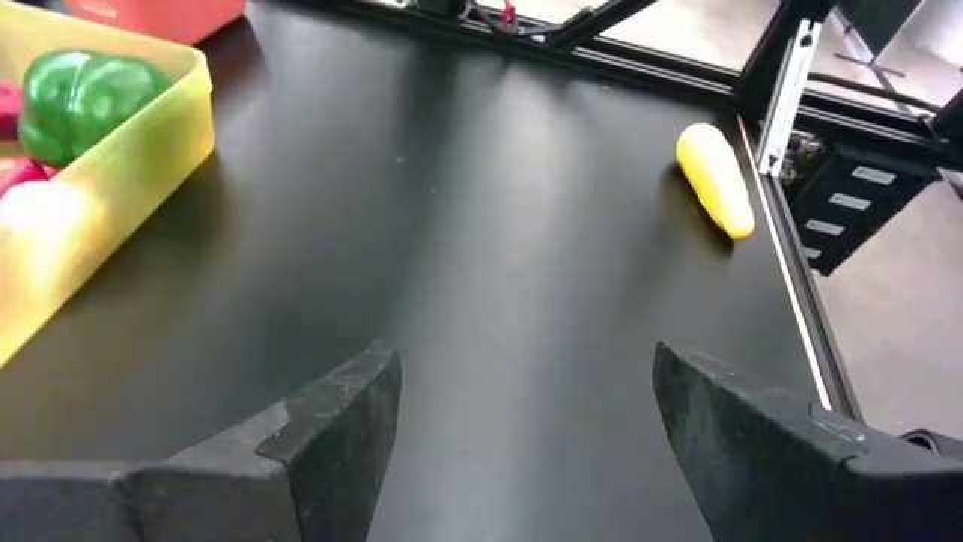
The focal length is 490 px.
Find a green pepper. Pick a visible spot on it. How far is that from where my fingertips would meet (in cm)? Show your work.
Where the fingertips would meet: pixel (531, 361), depth ≈ 11.0 cm
Green pepper: pixel (75, 100), depth ≈ 27.1 cm
Forward = object depth - fingertip depth = 27.1 - 11.0 = 16.1 cm
Right of the fingertips ≈ -24.1 cm
Down from the fingertips ≈ -11.8 cm
Distance = sqrt(forward^2 + right^2 + down^2) = sqrt(16.1^2 + (-24.1)^2 + (-11.8)^2) = 31.3 cm
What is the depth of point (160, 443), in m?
0.23
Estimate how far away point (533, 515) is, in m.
0.24
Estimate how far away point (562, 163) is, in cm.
42.8
